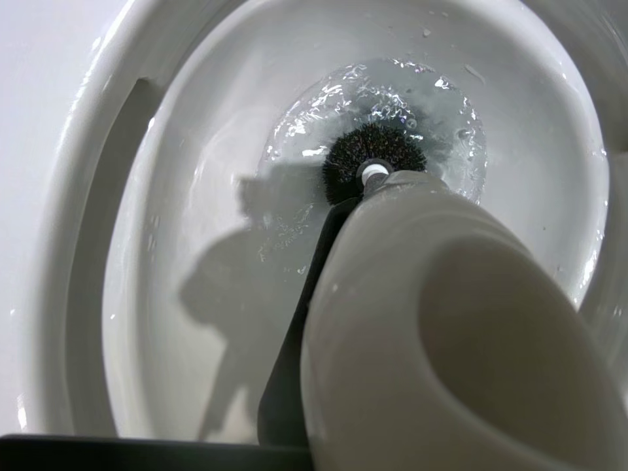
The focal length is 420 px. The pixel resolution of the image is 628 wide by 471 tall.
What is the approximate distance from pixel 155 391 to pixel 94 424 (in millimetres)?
45

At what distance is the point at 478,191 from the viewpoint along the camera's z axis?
1.069 ft

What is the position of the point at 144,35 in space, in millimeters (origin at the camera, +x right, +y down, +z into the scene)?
(-70, -83, 181)

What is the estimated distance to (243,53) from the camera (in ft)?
0.803

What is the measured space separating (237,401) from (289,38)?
0.822 feet

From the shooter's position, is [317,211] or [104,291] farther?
[317,211]

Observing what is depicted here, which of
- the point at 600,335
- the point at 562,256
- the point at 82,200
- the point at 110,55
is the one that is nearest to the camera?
the point at 110,55

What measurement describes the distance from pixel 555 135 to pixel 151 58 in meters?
0.244

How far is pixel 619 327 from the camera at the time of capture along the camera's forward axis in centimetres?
22.4

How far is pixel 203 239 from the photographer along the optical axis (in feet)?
0.989

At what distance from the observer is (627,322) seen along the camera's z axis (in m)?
0.219

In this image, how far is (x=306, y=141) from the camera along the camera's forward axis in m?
0.321

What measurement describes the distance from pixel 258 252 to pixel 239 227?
27mm

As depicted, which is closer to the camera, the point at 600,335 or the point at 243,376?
the point at 600,335

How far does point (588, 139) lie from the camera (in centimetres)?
25.4

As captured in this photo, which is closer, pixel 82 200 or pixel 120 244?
pixel 82 200

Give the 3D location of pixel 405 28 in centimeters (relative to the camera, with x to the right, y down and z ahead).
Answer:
(5.8, -13.0, 26.0)

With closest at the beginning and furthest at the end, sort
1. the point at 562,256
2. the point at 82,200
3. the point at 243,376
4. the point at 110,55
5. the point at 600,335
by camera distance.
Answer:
the point at 110,55 → the point at 82,200 → the point at 600,335 → the point at 562,256 → the point at 243,376

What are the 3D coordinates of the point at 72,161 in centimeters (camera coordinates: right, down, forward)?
(-9.9, -3.1, 18.2)

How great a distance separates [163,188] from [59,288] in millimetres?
83

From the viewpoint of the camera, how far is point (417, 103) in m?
0.311

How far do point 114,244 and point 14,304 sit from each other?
0.209ft

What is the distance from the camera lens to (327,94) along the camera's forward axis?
0.306 meters
